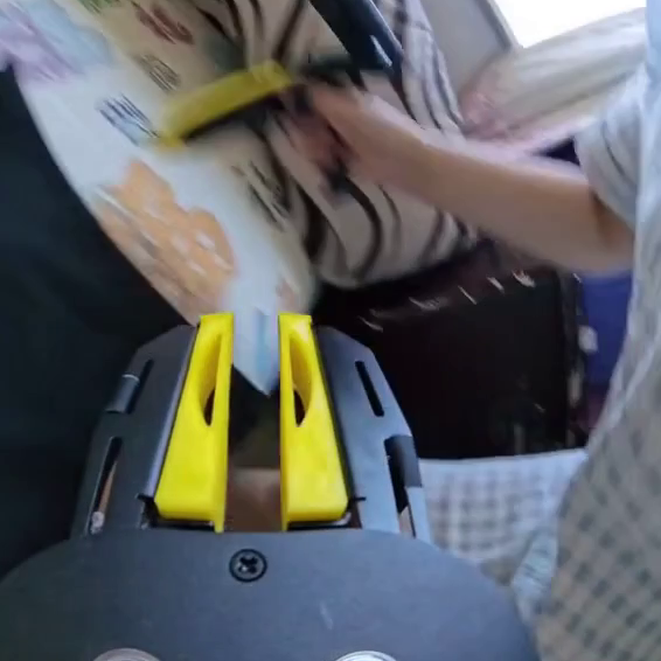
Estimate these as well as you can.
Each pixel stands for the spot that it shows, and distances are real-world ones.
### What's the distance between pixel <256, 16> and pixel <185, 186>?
11.1 inches

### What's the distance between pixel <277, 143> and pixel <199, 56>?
9.8 inches

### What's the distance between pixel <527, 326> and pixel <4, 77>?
30.1 inches

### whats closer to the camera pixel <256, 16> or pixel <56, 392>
Pixel <56, 392>

